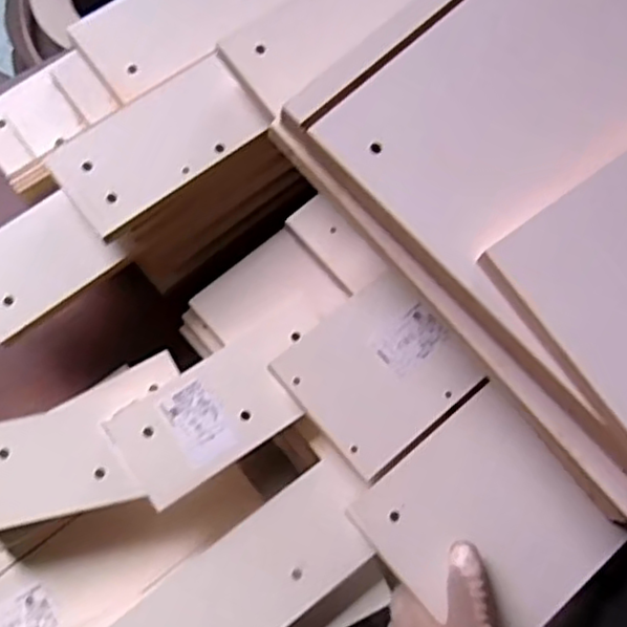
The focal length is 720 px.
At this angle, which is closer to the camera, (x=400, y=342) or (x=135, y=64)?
(x=400, y=342)

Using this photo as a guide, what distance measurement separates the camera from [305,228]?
1.953 feet

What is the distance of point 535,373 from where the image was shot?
17.97 inches

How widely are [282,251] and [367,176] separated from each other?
0.164m

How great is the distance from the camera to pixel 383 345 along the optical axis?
53.5 centimetres

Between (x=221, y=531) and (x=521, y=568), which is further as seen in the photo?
(x=221, y=531)

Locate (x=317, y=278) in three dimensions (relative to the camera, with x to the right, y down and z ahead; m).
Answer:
(0.003, -0.029, 0.591)

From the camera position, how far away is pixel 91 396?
565 millimetres

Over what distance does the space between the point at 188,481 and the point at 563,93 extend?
37.7 cm

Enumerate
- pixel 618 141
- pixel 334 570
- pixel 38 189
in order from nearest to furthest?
pixel 618 141 < pixel 334 570 < pixel 38 189

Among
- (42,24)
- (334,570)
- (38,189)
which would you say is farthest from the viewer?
(42,24)

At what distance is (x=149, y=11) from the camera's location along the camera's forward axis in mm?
632

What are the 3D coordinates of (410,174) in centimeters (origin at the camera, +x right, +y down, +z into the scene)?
(6.1, -8.8, 45.7)

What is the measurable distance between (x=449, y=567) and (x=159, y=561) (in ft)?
0.741

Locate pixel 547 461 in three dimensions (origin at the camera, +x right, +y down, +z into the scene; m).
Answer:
(0.167, 0.106, 0.510)

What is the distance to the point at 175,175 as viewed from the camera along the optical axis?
1.830ft

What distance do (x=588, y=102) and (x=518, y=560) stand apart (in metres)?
0.314

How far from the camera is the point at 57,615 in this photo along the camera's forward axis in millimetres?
547

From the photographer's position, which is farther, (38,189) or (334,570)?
(38,189)

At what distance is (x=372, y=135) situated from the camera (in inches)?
17.98

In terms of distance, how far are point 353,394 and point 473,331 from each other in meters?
0.104

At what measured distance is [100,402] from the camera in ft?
1.848

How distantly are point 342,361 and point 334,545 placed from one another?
136 millimetres
